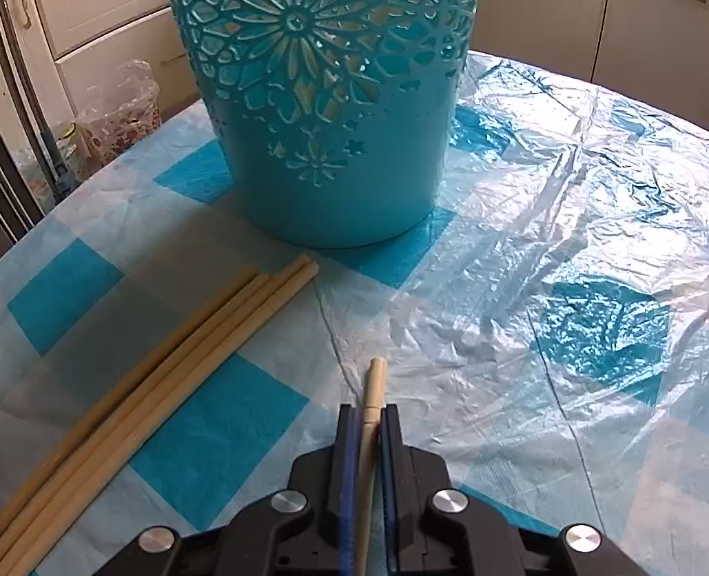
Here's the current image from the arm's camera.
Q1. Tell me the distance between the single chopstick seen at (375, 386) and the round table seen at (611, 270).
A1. Estimated: 4.6in.

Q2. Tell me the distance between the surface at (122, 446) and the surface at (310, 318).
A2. Estimated: 3.3in.

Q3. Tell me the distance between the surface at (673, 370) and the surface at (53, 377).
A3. Estimated: 9.8in.

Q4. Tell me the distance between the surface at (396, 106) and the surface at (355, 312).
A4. Estimated: 3.0in.

